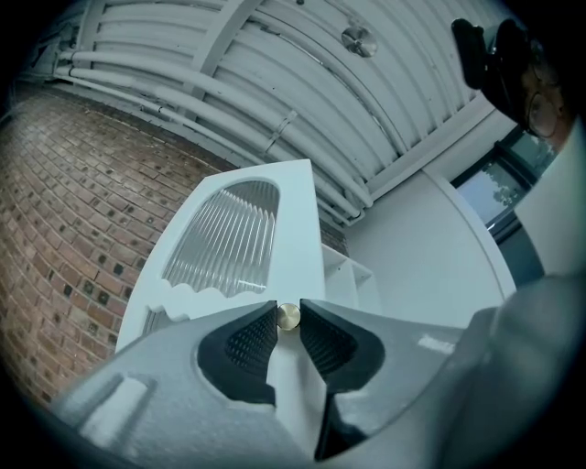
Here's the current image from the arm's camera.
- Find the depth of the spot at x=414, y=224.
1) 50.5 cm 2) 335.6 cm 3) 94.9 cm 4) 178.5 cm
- 3
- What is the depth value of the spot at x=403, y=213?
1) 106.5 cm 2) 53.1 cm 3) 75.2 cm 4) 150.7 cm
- 1
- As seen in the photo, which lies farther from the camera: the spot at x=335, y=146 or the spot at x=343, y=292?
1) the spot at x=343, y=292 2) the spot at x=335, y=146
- 2
